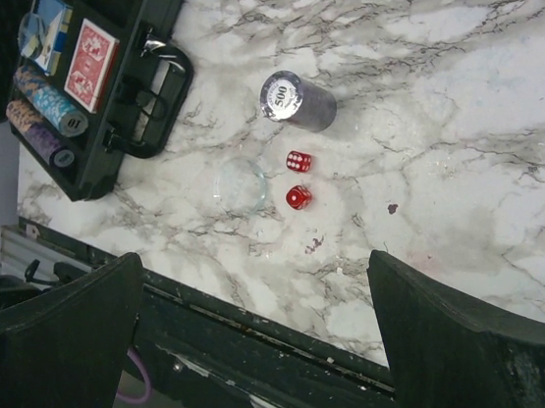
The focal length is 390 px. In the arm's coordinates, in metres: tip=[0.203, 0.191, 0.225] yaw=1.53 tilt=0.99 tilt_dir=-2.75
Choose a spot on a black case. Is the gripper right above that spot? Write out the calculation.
Black case: at (135, 7)
Spot straight below the gripper: (399, 230)
Gap right in the picture ≈ -0.256 m
Gap up in the picture ≈ 0.239 m
Picture right, in the arm's axes = (cos(yaw), sin(yaw)) = (cos(1.53), sin(1.53)) = (0.041, 0.999)
Picture up, in the arm's axes = (-sin(yaw), cos(yaw)) = (-0.999, 0.041)
Move = gap right × picture right + gap up × picture up = -0.256 × (0.041, 0.999) + 0.239 × (-0.999, 0.041) = (-0.249, -0.246) m
Target = tip + move = (0.203, 0.191) + (-0.249, -0.246) = (-0.046, -0.055) m
Length of the move = √((-0.249)² + (-0.246)²) = 0.350 m
Lined up (within 0.02 m)? 0.350 ≥ 0.02, so no
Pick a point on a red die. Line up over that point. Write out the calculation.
Red die: at (299, 162)
Spot straight below the gripper: (399, 230)
Gap right in the picture ≈ -0.085 m
Gap up in the picture ≈ 0.063 m
Picture right, in the arm's axes = (cos(yaw), sin(yaw)) = (cos(1.53), sin(1.53)) = (0.041, 0.999)
Picture up, in the arm's axes = (-sin(yaw), cos(yaw)) = (-0.999, 0.041)
Move = gap right × picture right + gap up × picture up = -0.085 × (0.041, 0.999) + 0.063 × (-0.999, 0.041) = (-0.066, -0.082) m
Target = tip + move = (0.203, 0.191) + (-0.066, -0.082) = (0.137, 0.109) m
Length of the move = √((-0.066)² + (-0.082)²) = 0.105 m
Lined up already (within 0.02 m)? 0.105 ≥ 0.02, so no
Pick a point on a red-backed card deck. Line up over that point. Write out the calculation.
Red-backed card deck: at (95, 49)
Spot straight below the gripper: (399, 230)
Gap right in the picture ≈ -0.320 m
Gap up in the picture ≈ 0.207 m
Picture right, in the arm's axes = (cos(yaw), sin(yaw)) = (cos(1.53), sin(1.53)) = (0.041, 0.999)
Picture up, in the arm's axes = (-sin(yaw), cos(yaw)) = (-0.999, 0.041)
Move = gap right × picture right + gap up × picture up = -0.320 × (0.041, 0.999) + 0.207 × (-0.999, 0.041) = (-0.220, -0.311) m
Target = tip + move = (0.203, 0.191) + (-0.220, -0.311) = (-0.017, -0.120) m
Length of the move = √((-0.220)² + (-0.311)²) = 0.381 m
Lined up already (within 0.02 m)? 0.381 ≥ 0.02, so no
